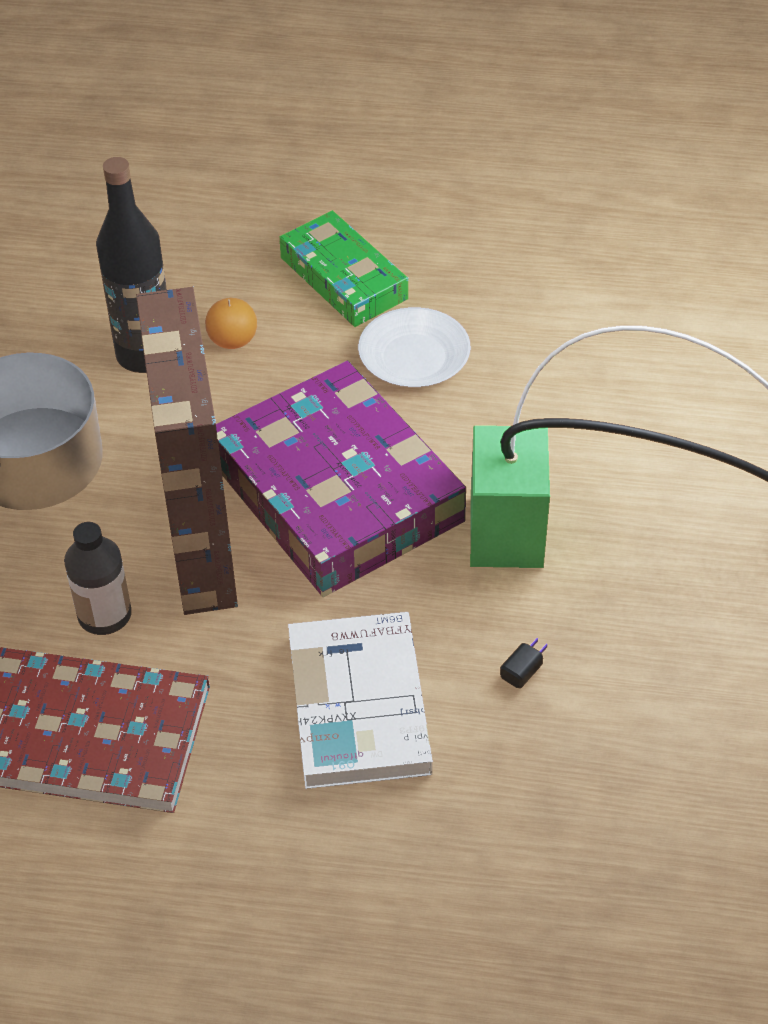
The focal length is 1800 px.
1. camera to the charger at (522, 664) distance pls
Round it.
around 2.0m
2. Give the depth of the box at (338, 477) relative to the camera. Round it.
around 2.1m
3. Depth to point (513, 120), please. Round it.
around 2.6m
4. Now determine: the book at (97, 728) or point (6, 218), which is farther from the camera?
point (6, 218)
